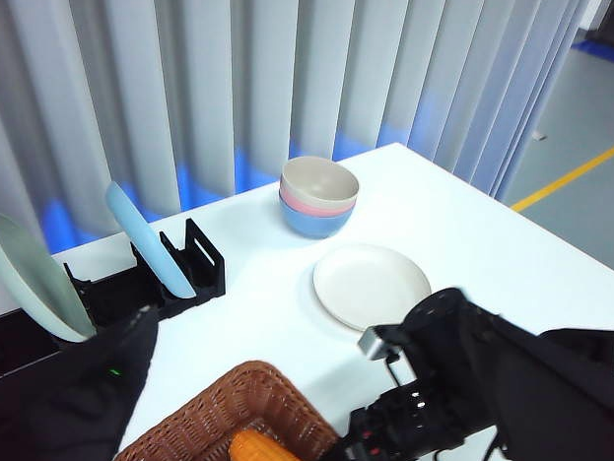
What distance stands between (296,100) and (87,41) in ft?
1.412

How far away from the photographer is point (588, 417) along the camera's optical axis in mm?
82

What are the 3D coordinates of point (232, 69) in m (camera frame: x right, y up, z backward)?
(-0.135, 0.292, -0.811)

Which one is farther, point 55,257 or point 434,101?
point 434,101

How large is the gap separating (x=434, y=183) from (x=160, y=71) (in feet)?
2.168

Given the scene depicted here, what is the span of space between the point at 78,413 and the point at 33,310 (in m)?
0.495

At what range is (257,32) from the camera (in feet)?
2.588

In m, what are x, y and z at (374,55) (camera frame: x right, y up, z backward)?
(0.147, 0.385, -0.985)

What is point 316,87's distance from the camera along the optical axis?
94.5 cm

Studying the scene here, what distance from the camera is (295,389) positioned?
0.502 meters

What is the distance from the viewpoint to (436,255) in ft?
2.835

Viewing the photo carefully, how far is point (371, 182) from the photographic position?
41.09 inches

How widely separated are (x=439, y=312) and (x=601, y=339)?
0.117 metres

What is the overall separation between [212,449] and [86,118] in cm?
50.0

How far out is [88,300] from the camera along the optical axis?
0.655 meters

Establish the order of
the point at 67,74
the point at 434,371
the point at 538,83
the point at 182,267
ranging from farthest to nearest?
the point at 538,83
the point at 182,267
the point at 67,74
the point at 434,371

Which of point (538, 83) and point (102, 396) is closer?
point (102, 396)

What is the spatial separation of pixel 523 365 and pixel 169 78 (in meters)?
0.767

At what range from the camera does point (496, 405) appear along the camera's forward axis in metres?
0.113

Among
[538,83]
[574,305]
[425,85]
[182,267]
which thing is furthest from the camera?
[538,83]

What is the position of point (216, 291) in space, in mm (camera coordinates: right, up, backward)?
(-145, -97, -719)

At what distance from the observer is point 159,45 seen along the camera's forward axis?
27.30 inches
